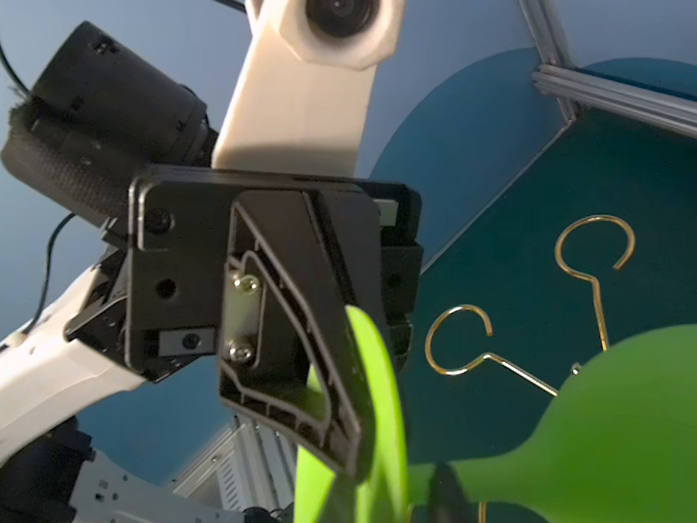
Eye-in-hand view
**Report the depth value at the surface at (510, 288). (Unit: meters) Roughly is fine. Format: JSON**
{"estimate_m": 0.72}

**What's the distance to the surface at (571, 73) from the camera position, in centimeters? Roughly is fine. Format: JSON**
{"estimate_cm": 76}

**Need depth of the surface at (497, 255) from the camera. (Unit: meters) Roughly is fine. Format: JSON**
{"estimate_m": 0.76}

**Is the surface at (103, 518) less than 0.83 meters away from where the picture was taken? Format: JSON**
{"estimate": true}

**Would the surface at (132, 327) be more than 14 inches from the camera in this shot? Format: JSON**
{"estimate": false}

